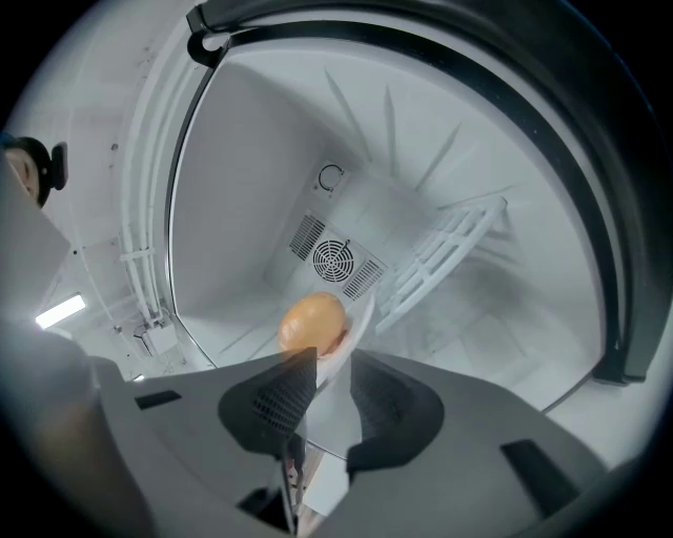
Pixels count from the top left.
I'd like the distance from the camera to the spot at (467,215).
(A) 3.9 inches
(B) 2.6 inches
(A) 3.9 inches
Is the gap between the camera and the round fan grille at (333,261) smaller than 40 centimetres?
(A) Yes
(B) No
(A) Yes
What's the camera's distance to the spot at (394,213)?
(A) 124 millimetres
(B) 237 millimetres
(B) 237 millimetres
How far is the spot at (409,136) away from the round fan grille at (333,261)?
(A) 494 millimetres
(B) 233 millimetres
(B) 233 millimetres
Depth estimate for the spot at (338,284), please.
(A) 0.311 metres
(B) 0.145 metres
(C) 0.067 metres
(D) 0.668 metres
(A) 0.311 metres
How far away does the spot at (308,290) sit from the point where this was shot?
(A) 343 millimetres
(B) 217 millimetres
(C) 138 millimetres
(A) 343 millimetres
